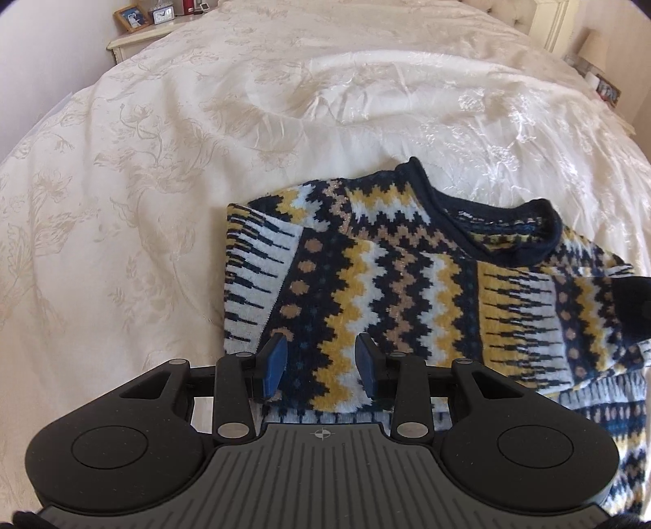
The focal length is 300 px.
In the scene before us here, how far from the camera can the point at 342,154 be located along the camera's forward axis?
10.85 inches

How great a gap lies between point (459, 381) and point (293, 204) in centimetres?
19.5

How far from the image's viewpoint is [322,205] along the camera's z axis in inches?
9.59

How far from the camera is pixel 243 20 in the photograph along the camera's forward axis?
1.990 feet

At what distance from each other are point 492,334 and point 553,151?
372 millimetres

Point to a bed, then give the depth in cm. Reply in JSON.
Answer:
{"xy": [162, 171], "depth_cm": 27.1}

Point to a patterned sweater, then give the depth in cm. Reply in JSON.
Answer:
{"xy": [387, 285], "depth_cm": 21.2}

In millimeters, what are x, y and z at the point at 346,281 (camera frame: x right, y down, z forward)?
(18, 7, 211)

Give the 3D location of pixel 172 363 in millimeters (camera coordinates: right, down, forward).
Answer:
(-50, 30, 89)

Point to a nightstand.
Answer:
[134, 39]

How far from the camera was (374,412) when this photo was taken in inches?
6.69

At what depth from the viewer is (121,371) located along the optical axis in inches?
6.67

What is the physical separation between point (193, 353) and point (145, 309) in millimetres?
50

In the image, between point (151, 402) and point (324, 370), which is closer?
point (151, 402)

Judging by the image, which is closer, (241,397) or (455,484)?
(455,484)

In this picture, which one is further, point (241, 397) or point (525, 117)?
point (525, 117)

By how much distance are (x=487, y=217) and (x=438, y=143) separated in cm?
10.7

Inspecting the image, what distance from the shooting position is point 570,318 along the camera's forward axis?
202 millimetres

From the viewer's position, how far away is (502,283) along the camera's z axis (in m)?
0.217

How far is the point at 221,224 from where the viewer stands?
0.762ft
